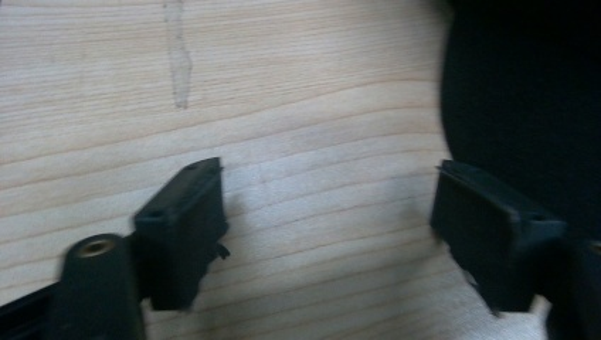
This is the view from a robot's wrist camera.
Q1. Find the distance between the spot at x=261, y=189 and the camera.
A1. 13.4 centimeters

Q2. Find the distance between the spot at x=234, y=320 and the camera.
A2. 11.5 centimeters

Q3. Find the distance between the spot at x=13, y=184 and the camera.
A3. 12.4 centimeters

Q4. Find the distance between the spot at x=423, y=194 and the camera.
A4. 13.9 centimeters

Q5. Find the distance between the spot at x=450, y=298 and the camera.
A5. 12.3 centimeters

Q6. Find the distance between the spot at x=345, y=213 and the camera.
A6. 13.3 centimeters

